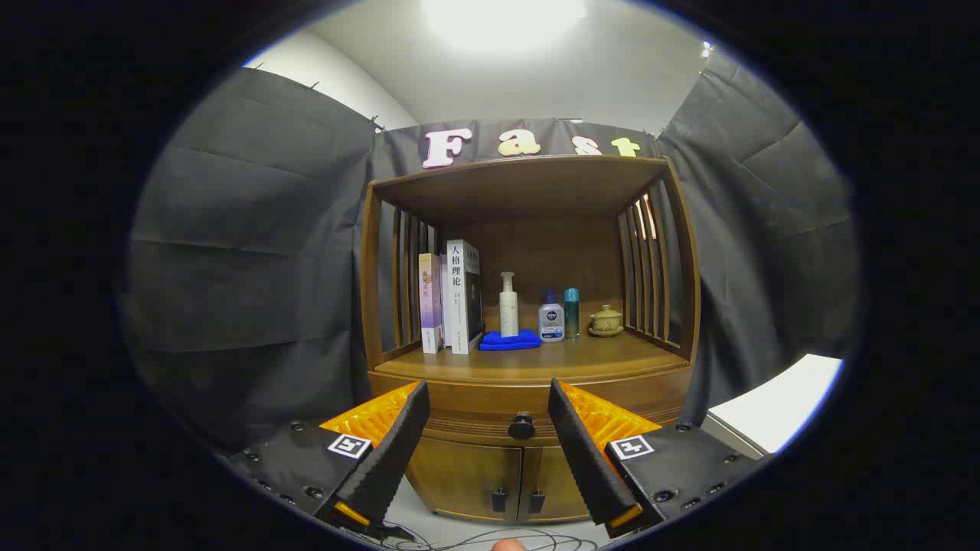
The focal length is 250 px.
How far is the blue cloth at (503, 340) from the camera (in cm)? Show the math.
Real size ≈ 12.4 cm
Opposite edges: (482, 342), (539, 338)
Apparent size = √((539 − 482)² + (342 − 338)²) = 57 px
Distance = focal length × real size / apparent size = 250 × 12.4 / 57 = 54.4 cm
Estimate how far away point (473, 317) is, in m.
0.558
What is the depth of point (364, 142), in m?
1.073
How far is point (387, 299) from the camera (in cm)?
89.8
